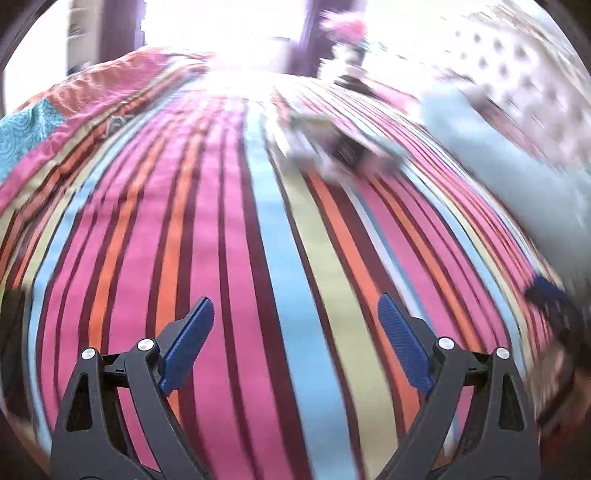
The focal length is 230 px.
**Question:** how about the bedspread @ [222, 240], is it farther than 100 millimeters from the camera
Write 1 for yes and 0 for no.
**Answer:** 1

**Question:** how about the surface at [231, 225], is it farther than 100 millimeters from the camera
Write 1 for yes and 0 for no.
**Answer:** 1

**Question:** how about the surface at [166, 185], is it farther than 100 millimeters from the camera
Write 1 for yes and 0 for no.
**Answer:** 1

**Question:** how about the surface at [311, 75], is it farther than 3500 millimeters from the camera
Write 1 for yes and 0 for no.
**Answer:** 0

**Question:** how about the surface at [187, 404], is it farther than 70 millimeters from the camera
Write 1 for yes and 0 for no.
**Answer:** 1

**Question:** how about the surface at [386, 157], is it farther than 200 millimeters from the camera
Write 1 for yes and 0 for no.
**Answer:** 1

